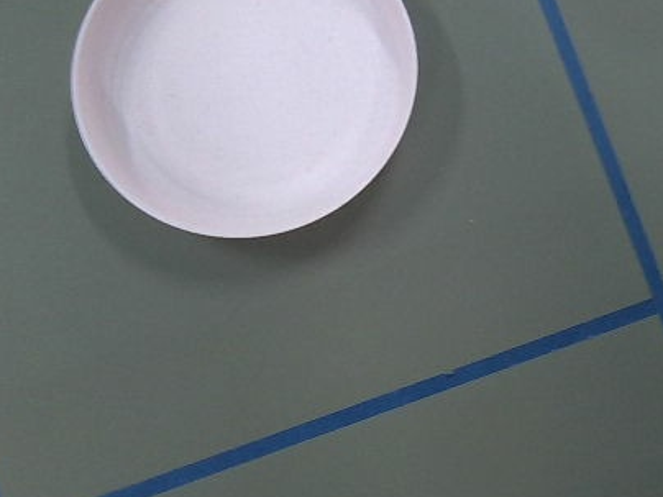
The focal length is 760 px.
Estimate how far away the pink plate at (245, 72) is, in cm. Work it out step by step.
Actual span: about 20.1 cm
Edge pixels: (71, 74), (417, 74)
Apparent span = 417 - 71 = 346 px
Depth = focal length * actual span / apparent span = 760 * 20.1 / 346 = 44.2 cm
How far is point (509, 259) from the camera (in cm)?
45.9
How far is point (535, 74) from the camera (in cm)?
47.4
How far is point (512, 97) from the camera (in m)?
0.472
